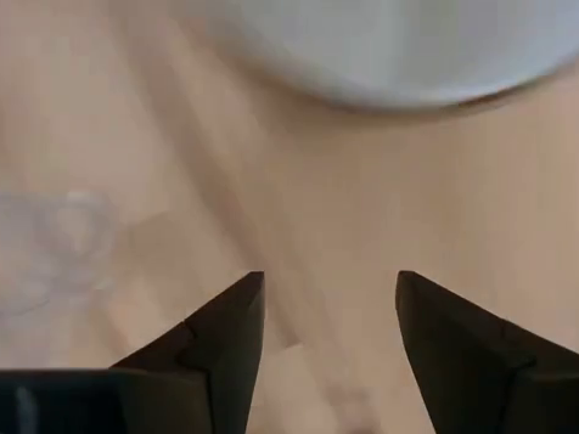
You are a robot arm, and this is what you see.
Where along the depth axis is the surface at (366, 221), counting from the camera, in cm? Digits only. 33.1
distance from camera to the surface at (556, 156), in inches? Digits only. 13.1
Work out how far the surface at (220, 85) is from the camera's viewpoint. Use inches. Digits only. 12.3
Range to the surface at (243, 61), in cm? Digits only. 31.1
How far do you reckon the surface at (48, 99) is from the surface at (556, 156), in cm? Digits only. 41.8
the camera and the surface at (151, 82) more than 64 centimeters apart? no
